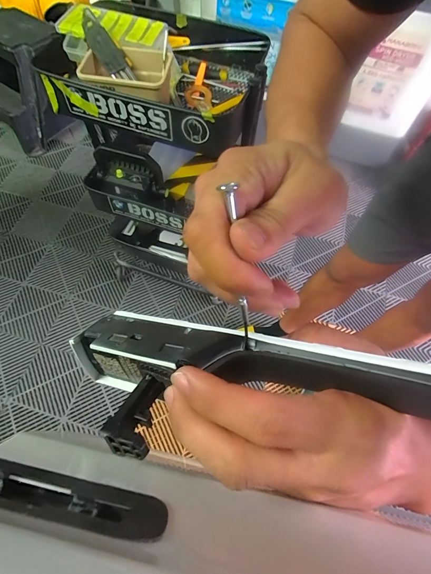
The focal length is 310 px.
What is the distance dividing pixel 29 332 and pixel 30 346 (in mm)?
54

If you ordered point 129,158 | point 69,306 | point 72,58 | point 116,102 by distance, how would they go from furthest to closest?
1. point 69,306
2. point 129,158
3. point 72,58
4. point 116,102

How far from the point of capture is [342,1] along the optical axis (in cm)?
26.5

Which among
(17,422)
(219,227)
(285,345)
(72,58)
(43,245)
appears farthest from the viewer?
(43,245)

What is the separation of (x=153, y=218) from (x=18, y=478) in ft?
2.548

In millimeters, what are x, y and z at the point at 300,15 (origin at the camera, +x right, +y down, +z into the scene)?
(81, -261, 299)

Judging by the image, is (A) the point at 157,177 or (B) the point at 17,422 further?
(B) the point at 17,422

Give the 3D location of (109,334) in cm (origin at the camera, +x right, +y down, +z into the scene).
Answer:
(-6.5, 2.9, 19.1)

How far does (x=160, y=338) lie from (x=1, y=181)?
1.656 m

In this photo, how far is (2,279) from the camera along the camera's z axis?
120.4 cm

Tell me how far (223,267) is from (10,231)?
147.6 cm

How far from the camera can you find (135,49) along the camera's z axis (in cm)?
58.8

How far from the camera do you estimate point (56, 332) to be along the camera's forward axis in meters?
1.109

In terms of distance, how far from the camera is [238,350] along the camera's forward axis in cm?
17.1

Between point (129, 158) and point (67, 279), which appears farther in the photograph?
point (67, 279)

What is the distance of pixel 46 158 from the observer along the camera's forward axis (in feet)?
4.898

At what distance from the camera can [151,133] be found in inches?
23.67

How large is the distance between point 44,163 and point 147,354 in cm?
166.7

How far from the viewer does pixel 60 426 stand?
97.2 centimetres

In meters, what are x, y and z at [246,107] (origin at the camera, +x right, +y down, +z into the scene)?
(0.057, -0.333, 0.580)

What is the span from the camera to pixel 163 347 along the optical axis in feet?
0.569

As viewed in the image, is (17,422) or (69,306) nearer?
(17,422)

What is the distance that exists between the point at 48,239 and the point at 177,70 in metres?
0.936
